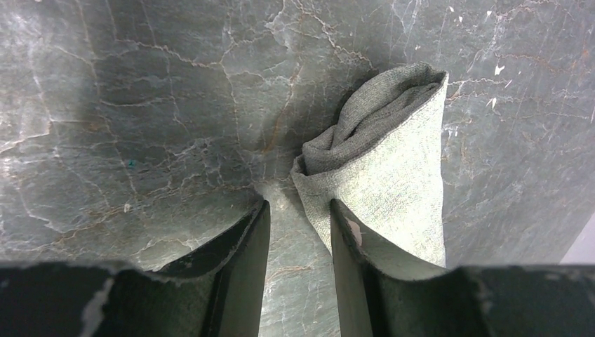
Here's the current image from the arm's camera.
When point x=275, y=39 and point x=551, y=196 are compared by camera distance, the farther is point x=551, y=196.
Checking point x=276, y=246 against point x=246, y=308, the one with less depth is point x=246, y=308.
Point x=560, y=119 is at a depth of 305 mm.
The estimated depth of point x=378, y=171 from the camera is 143 mm.
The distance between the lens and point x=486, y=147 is 247 mm.
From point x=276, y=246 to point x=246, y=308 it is 79 mm.
